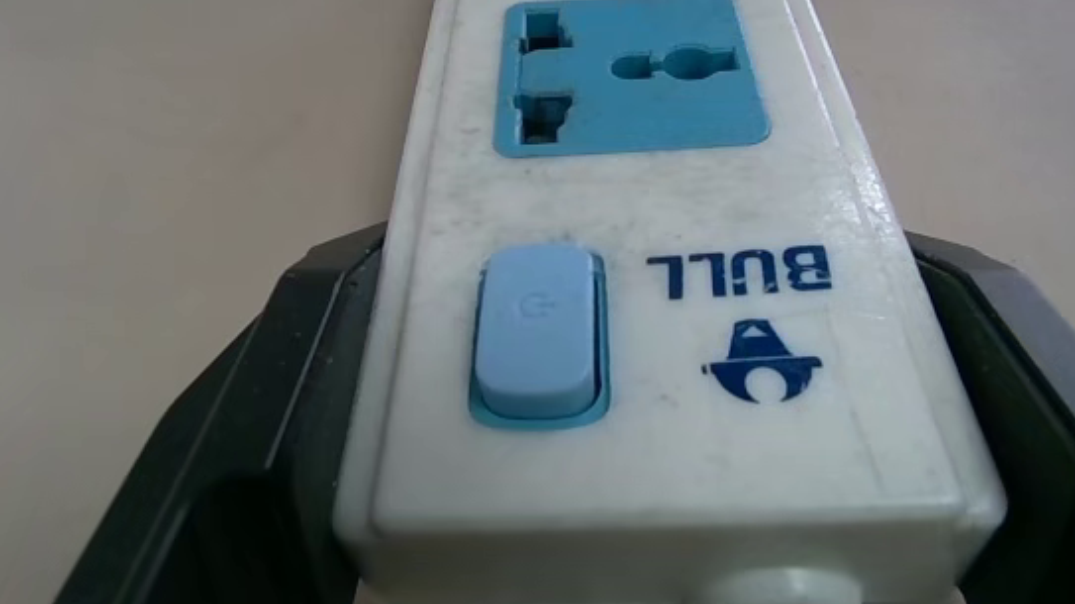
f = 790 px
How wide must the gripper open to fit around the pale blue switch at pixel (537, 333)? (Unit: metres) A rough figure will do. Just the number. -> 0.01
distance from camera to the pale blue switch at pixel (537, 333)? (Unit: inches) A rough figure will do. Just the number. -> 3
